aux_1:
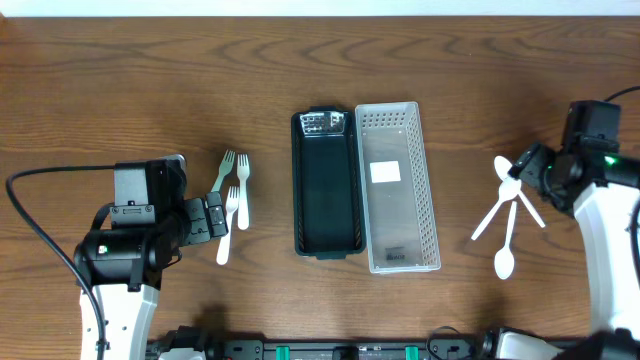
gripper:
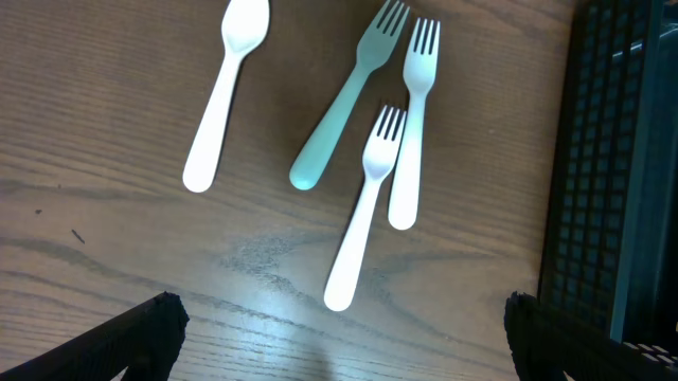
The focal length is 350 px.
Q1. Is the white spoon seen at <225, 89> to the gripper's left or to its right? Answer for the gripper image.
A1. Left, I think.

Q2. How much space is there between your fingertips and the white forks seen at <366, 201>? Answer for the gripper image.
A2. About 17.5 centimetres.

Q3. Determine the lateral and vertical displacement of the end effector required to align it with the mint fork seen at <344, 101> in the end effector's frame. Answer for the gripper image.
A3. Translate 0.3 centimetres right and 1.8 centimetres up.

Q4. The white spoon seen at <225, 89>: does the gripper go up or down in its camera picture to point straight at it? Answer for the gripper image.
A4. Up in the wrist-cam view.

